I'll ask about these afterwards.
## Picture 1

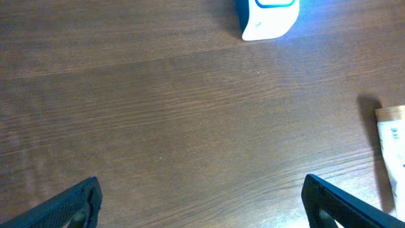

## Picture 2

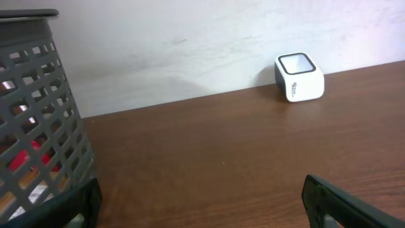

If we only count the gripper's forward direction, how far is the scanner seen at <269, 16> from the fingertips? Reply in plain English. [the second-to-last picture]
Roughly 11.6 inches ahead of the tips.

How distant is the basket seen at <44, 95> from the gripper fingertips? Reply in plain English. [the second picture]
10.6 inches in a straight line.

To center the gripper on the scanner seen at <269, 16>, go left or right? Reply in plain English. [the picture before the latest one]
Confirmed: right.

